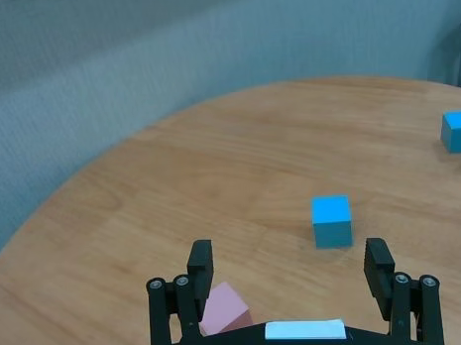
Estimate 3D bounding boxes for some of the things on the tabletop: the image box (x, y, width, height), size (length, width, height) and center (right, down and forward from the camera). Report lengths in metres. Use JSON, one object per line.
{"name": "blue cube", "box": [312, 195, 41, 53], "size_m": [0.030, 0.029, 0.030], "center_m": [0.084, 0.043, 0.319]}

